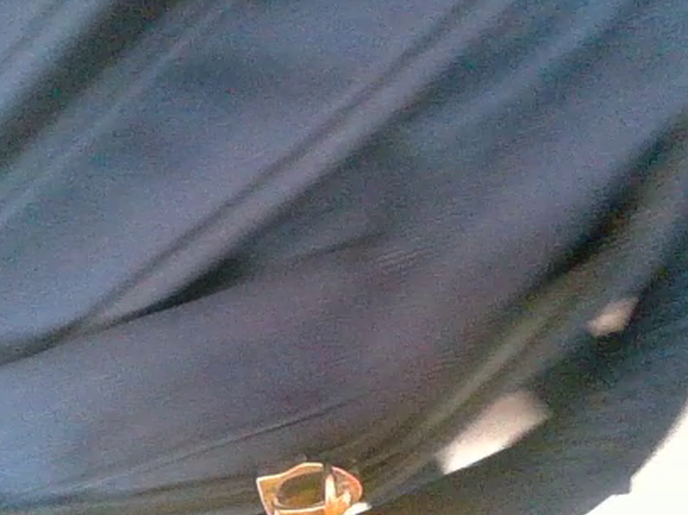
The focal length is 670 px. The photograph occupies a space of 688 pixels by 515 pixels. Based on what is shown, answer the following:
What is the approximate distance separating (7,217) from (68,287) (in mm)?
18

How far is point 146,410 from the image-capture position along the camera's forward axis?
0.413 ft

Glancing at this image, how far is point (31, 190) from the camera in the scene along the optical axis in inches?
5.08

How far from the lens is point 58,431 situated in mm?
125

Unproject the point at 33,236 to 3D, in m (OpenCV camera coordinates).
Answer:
(-0.061, -0.004, 0.130)

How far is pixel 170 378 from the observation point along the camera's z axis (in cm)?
12.6

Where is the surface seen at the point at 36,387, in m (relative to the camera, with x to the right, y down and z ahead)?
(-0.060, 0.025, 0.127)

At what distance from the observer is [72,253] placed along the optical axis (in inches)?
5.09

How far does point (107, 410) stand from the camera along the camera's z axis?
0.126 metres

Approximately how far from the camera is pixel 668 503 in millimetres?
161

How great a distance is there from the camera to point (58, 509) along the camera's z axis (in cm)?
12.6
